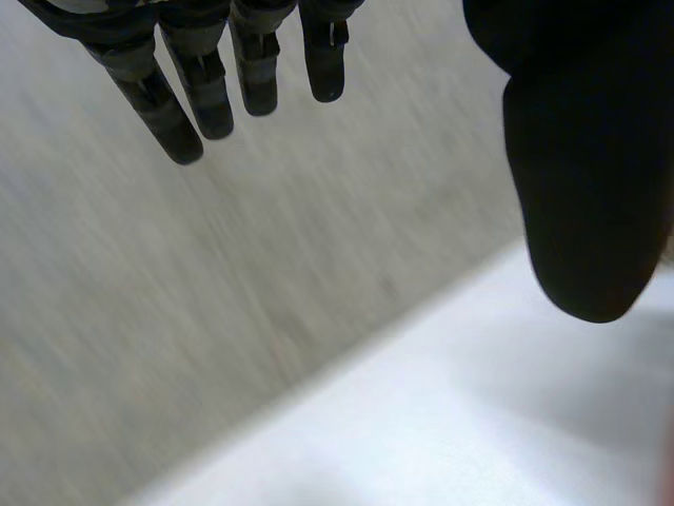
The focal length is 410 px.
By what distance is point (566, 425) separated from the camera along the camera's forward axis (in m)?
0.333

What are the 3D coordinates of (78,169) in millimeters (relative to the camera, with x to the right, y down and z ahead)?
(-313, -105, 495)

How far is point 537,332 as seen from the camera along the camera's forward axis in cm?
48.2

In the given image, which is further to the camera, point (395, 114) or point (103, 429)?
point (395, 114)

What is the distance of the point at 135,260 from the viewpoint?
1.723 feet

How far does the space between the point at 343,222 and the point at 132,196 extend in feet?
1.005

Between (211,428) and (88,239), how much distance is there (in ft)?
0.971

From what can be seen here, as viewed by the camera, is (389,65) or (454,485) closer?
(454,485)

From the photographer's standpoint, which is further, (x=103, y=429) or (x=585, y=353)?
(x=103, y=429)

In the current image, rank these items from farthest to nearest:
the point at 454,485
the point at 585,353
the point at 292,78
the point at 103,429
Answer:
1. the point at 292,78
2. the point at 103,429
3. the point at 585,353
4. the point at 454,485

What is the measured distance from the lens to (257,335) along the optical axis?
0.599m

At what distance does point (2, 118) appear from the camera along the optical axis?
1.510ft

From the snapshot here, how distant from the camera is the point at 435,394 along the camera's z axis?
452mm

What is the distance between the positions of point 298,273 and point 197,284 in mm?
148

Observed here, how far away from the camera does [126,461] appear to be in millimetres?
520

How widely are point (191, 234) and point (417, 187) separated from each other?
39.3 centimetres

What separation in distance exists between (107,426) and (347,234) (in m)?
0.420

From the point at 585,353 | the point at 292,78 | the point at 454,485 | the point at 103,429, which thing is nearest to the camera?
the point at 454,485

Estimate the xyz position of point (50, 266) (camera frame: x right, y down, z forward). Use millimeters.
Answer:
(-340, 11, 483)

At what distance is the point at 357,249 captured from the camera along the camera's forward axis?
0.677 metres

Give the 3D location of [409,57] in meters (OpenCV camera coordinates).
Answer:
(0.125, -0.349, 0.721)

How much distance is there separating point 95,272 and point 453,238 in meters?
0.580

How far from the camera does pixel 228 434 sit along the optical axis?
0.572 meters
